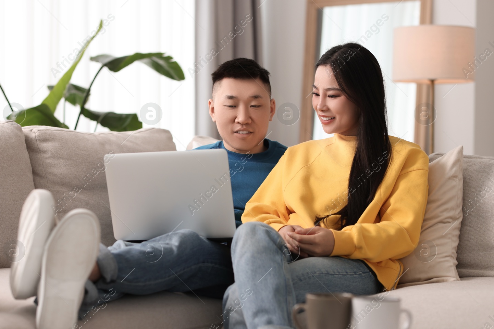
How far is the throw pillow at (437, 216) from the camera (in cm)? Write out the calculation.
Opposite edges: (438, 157), (431, 283)
Physical size ≈ 30.1 cm
Size in the image = √((438 - 431)² + (283 - 157)²) = 126 px
Focal length ≈ 1220 px
Depth = focal length × physical size / size in the image = 1220 × 30.1 / 126 = 291.4 cm
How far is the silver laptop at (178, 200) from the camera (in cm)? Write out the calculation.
Opposite edges: (108, 194), (231, 194)
Physical size ≈ 28.5 cm
Size in the image = 231 - 108 = 123 px
Depth = focal length × physical size / size in the image = 1220 × 28.5 / 123 = 282.7 cm
